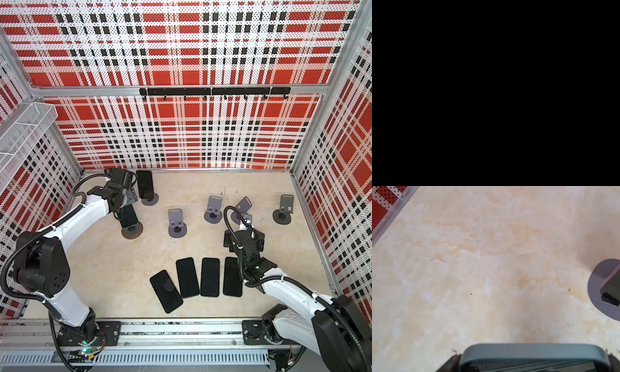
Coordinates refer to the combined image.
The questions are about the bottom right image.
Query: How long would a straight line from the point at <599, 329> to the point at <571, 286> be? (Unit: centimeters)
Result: 6.8 centimeters
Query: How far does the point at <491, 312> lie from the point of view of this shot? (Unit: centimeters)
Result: 26.6 centimeters
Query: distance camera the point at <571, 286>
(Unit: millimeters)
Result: 248 millimeters
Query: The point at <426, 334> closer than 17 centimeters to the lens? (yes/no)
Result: no
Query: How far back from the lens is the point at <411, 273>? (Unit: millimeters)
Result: 307 millimeters
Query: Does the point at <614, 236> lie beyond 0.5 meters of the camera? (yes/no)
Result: no
